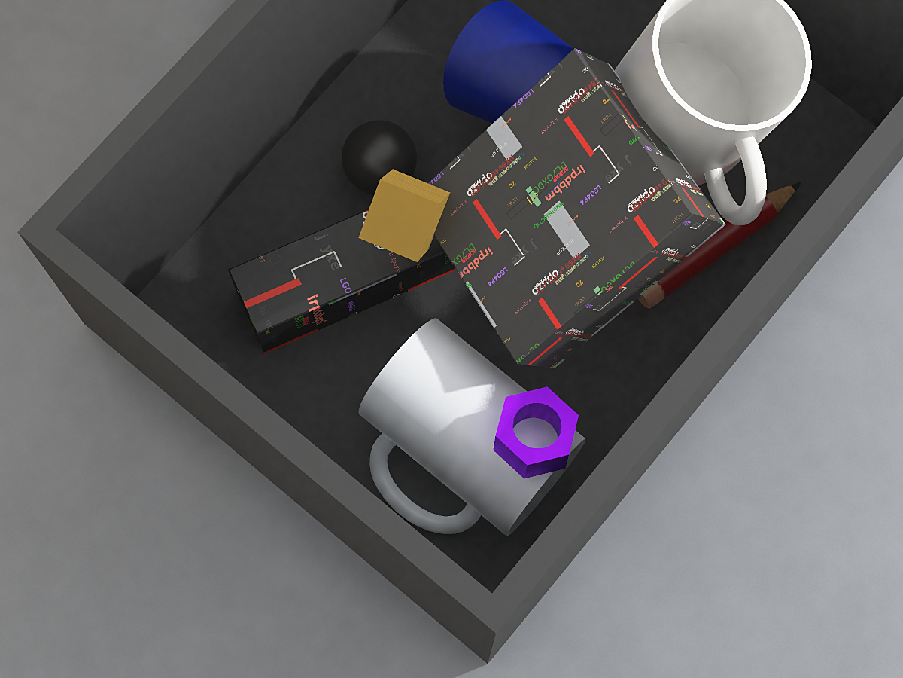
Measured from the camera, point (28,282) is 1.06 meters away.
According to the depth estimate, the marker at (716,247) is 1.05 meters from the camera.
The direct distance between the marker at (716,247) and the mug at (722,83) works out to 0.10 meters.
